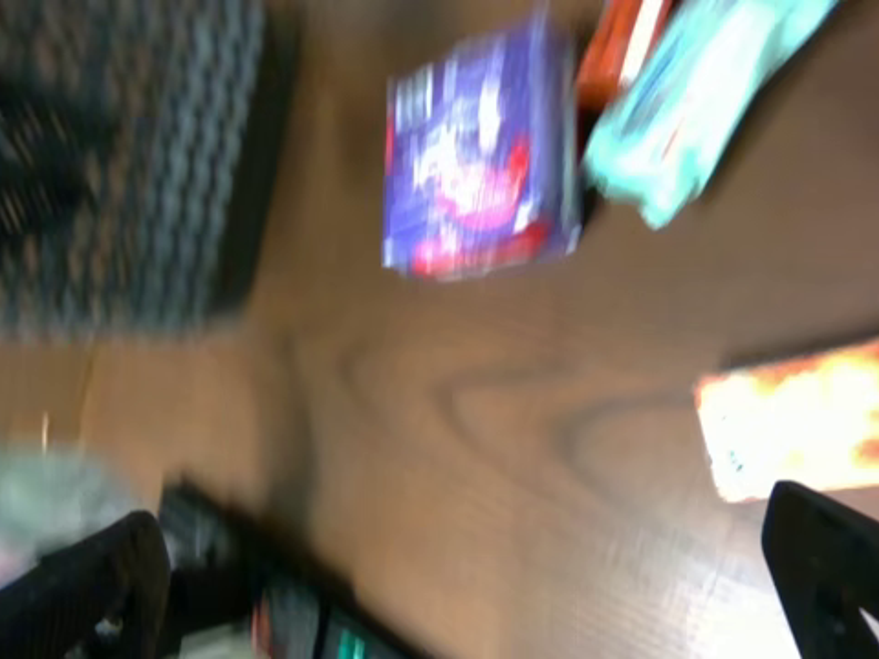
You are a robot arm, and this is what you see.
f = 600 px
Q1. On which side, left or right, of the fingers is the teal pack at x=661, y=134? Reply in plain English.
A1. I'd say right.

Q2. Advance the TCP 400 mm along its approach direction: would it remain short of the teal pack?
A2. No.

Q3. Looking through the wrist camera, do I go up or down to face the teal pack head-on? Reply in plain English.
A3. Shift up, then it points at the teal pack.

